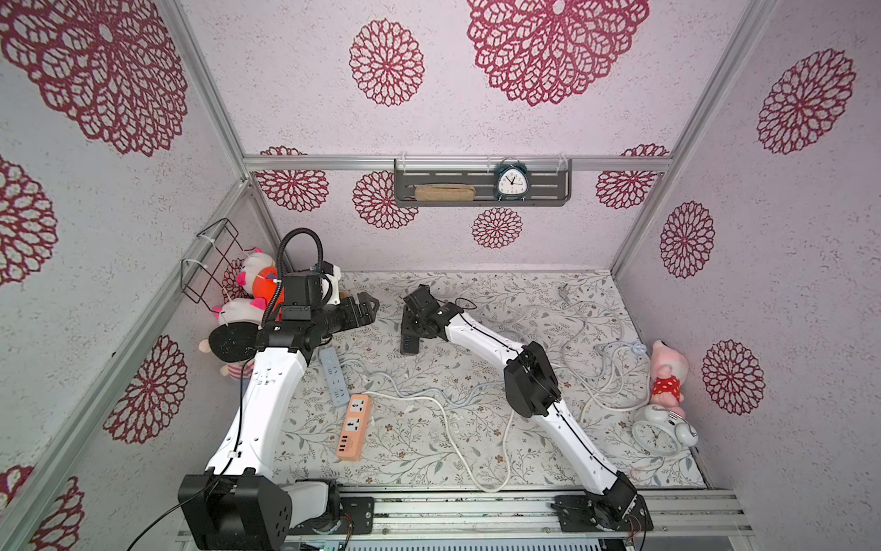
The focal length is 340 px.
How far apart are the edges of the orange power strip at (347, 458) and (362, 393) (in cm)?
15.8
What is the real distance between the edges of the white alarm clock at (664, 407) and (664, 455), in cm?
13.1
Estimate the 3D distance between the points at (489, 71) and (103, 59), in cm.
72.8
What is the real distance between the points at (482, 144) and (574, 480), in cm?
88.3
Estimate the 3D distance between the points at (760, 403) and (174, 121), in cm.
138.4
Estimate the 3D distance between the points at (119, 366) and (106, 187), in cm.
30.0
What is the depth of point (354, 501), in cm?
76.7
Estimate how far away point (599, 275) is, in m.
1.246
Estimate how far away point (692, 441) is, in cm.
74.5
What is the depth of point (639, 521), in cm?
74.3
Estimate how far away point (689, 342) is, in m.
0.924
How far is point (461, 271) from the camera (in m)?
1.263
